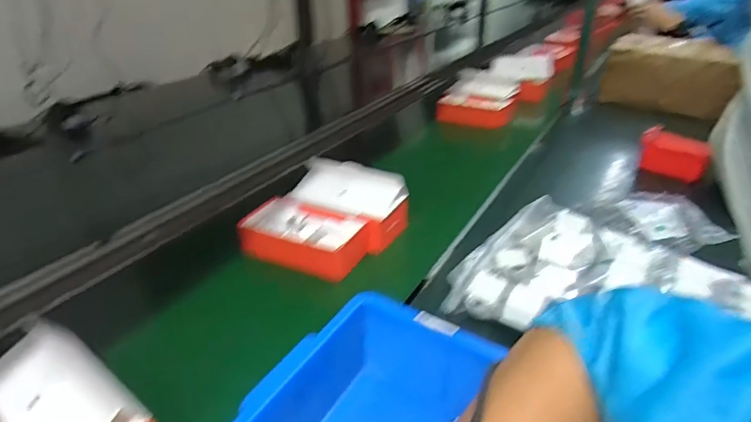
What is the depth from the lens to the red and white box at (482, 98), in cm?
127.2
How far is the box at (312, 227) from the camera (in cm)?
72.3
